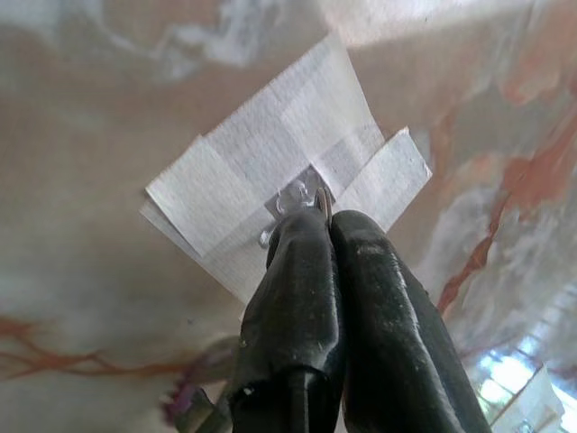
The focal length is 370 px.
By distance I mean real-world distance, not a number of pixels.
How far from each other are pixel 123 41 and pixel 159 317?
0.329ft

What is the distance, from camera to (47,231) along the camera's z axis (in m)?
0.115

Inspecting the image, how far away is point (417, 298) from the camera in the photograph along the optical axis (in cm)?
6.1

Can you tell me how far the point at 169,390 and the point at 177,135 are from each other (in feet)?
0.368

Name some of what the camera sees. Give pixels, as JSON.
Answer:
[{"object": "thin metal key ring", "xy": [323, 206]}]

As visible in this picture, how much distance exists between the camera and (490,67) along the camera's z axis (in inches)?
7.46

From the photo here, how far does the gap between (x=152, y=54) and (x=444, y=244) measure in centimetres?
19.0

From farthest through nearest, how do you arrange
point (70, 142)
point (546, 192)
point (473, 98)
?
point (546, 192) > point (473, 98) > point (70, 142)

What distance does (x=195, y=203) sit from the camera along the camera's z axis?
13.4cm

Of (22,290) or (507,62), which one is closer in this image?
(22,290)

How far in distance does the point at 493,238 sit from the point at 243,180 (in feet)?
0.641

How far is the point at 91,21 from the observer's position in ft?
0.331

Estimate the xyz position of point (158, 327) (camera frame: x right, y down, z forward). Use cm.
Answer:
(-5.2, 4.7, 14.6)

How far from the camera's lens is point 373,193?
177 mm

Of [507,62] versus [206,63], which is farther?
[507,62]

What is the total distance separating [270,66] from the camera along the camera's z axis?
130 mm

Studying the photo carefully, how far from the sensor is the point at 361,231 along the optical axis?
0.076 m

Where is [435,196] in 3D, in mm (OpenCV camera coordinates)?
(82, -8, 201)
